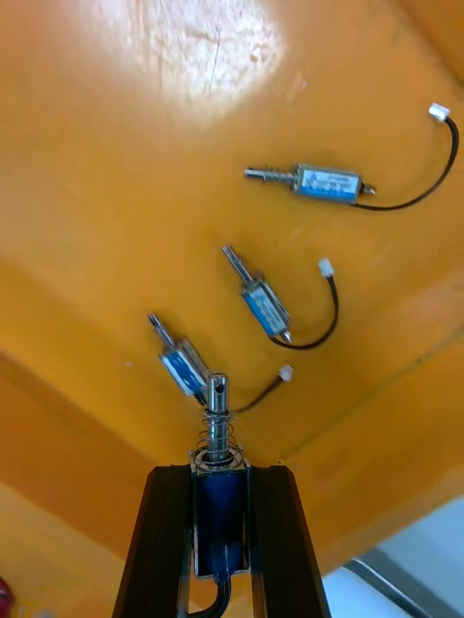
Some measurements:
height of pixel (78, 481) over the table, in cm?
4.1 centimetres

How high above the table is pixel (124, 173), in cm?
0.0 centimetres

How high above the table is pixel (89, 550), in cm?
6.5 centimetres

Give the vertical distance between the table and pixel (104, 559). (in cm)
6.5 centimetres

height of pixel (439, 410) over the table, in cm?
3.6 centimetres

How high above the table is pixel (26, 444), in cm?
4.0 centimetres

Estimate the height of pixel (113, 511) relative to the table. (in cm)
4.5 centimetres

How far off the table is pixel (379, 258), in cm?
0.0 centimetres

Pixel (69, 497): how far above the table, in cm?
5.2 centimetres

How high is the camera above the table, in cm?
19.6 centimetres

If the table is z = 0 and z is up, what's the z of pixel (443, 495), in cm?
6.8 centimetres

